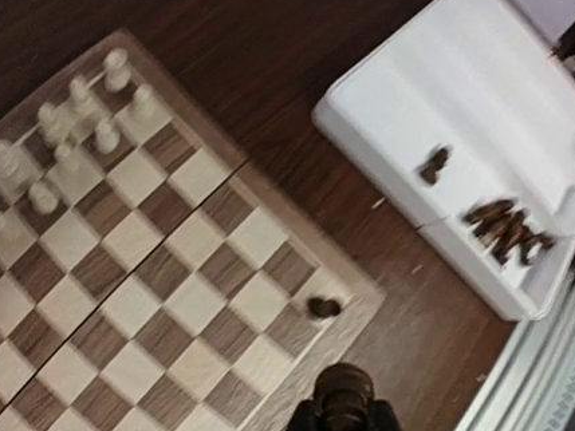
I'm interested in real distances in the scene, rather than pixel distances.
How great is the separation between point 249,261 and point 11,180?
168 millimetres

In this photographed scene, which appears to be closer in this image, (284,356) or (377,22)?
(284,356)

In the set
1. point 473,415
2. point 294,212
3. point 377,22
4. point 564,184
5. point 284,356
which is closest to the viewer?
point 284,356

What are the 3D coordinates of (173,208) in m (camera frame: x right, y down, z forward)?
(-0.075, -0.004, 0.292)

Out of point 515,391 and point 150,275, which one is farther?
point 515,391

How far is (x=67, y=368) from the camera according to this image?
0.252 m

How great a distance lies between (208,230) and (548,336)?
1.130ft

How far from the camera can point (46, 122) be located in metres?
0.246

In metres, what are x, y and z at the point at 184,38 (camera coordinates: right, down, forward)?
(-0.087, -0.144, 0.346)

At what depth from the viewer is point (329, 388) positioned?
0.102m

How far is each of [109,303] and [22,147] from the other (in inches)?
4.68

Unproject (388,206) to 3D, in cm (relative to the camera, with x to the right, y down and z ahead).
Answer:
(8.3, -0.7, 36.8)

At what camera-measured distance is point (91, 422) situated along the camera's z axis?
249 millimetres

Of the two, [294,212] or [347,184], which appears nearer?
[294,212]

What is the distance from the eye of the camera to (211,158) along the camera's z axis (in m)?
0.307

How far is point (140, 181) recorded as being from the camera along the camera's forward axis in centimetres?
29.0

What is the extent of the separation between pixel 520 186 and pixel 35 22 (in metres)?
0.459

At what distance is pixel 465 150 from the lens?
400 millimetres

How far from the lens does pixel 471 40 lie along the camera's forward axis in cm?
40.7

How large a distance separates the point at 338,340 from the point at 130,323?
0.141 meters

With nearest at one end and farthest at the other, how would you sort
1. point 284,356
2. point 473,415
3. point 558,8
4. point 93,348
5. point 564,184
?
1. point 93,348
2. point 284,356
3. point 473,415
4. point 564,184
5. point 558,8

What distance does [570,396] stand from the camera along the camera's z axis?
0.382 m

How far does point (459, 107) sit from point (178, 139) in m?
0.248
